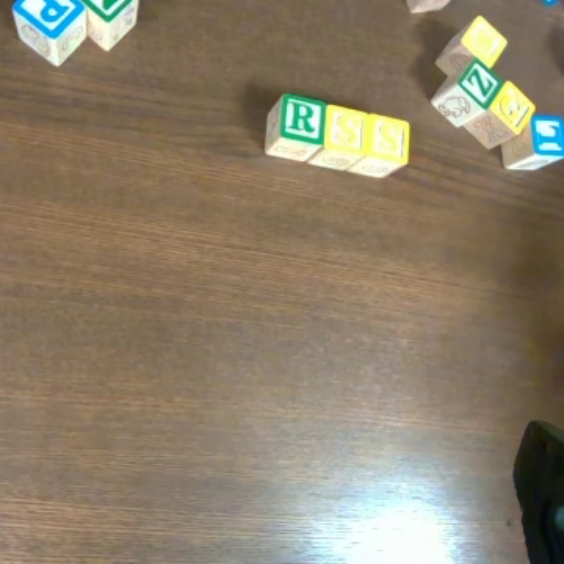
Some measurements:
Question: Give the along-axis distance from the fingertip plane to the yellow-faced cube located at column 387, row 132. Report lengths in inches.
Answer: Estimated 10.9 inches.

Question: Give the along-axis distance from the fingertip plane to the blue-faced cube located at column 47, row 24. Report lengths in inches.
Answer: Estimated 10.0 inches.

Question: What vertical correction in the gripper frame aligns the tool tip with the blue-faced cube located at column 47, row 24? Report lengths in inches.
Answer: It's 3.1 inches up.

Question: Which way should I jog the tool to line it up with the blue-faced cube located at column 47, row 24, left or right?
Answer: I'd say left.

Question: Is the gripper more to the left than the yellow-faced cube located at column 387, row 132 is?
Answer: yes

